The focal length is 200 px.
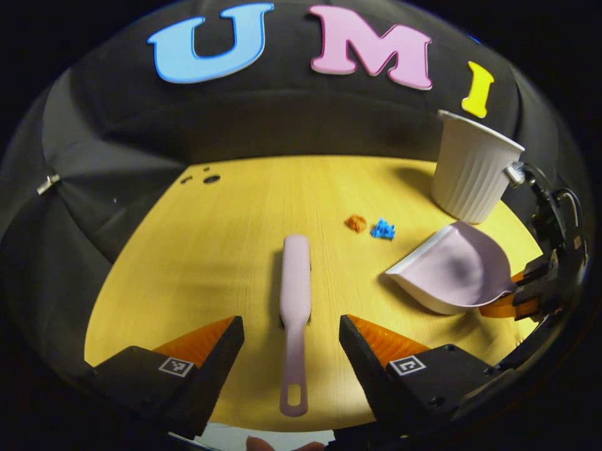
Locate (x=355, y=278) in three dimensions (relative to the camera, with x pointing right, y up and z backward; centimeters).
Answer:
(7.9, -8.5, -27.1)

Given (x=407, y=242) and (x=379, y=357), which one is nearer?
(x=379, y=357)

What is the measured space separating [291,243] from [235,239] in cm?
14.0

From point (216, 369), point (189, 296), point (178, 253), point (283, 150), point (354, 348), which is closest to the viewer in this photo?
point (216, 369)

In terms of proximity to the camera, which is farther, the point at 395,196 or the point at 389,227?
the point at 395,196

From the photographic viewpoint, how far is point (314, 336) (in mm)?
204

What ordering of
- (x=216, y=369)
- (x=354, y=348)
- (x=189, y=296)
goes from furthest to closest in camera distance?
1. (x=189, y=296)
2. (x=354, y=348)
3. (x=216, y=369)

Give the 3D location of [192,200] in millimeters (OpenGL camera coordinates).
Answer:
(-261, 72, -433)

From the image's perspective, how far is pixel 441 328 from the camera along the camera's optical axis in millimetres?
190

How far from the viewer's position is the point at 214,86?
0.336 metres

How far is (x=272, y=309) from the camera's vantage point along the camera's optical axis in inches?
9.16

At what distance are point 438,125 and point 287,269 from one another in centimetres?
65.5

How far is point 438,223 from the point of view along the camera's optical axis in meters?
0.358

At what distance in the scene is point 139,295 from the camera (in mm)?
222

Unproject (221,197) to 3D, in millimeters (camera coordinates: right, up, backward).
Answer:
(-186, 75, -438)

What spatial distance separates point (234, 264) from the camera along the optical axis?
292 millimetres

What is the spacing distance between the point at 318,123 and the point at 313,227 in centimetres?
32.9

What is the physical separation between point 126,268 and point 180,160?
1.331ft

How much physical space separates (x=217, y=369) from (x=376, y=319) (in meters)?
0.209

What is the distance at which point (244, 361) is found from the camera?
0.569 feet

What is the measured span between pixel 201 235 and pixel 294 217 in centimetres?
18.1

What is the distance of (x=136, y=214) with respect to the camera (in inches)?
18.87

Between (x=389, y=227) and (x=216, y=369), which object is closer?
(x=216, y=369)
